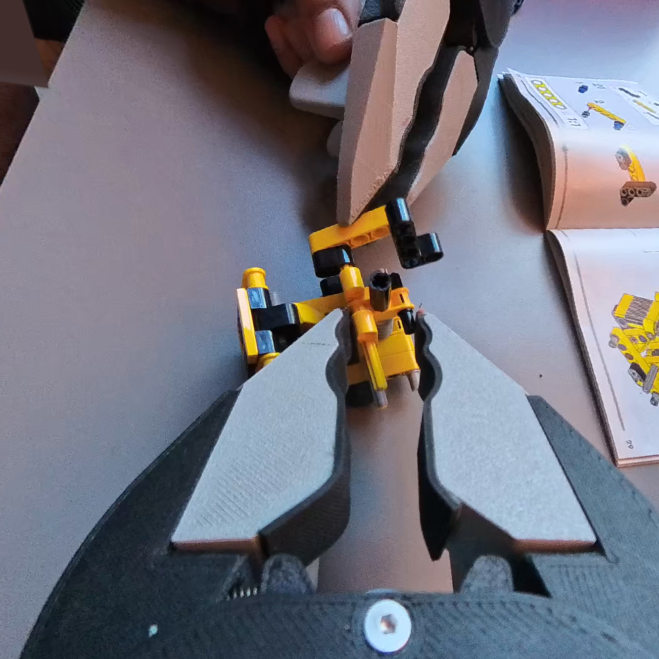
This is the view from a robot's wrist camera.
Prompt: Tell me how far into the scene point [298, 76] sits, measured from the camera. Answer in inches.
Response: 7 in

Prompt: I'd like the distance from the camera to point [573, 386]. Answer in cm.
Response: 16 cm

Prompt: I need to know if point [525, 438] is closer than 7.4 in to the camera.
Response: Yes

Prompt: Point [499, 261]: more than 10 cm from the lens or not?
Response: Yes

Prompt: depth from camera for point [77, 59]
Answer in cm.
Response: 24 cm

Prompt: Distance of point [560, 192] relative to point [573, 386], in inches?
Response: 4 in

